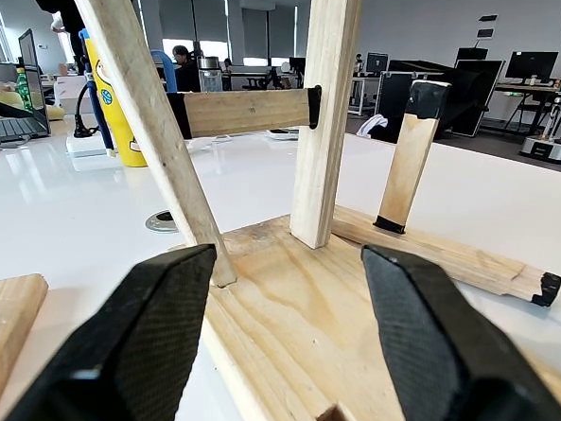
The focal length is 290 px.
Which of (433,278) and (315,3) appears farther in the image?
(315,3)

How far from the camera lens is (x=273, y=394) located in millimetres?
123

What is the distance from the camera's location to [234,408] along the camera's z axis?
0.140 m

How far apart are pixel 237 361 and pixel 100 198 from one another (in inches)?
13.78

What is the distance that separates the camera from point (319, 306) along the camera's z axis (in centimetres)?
17.3

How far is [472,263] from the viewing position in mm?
225

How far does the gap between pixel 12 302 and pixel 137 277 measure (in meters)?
0.193

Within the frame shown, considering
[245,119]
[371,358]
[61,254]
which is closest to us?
[371,358]

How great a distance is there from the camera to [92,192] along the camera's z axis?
0.412 m

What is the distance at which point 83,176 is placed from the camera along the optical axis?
480 millimetres

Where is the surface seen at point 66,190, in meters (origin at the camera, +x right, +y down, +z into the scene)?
(-0.307, -0.028, 0.421)

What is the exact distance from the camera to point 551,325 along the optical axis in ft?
0.621

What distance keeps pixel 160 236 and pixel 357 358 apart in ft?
0.767

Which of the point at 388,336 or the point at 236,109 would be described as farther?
the point at 236,109

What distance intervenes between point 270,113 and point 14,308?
0.690 ft

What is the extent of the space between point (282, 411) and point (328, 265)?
0.111m

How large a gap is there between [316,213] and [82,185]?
0.386 m

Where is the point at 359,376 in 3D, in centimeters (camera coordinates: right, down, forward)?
(3.8, 7.9, 13.1)

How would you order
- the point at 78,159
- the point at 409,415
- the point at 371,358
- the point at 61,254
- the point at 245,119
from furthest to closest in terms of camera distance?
the point at 78,159 > the point at 61,254 > the point at 245,119 > the point at 371,358 > the point at 409,415

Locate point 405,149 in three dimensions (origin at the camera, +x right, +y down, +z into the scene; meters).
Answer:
(0.103, -0.050, 0.240)

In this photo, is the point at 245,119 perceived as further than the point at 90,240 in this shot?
No

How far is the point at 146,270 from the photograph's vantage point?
0.070 m

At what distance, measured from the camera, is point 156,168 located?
6.18 inches
